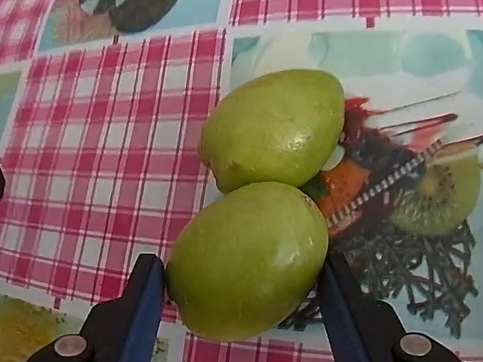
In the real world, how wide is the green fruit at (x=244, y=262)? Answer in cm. Somewhere near 4.5cm.
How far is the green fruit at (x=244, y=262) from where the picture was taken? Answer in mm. Roughly 102mm.
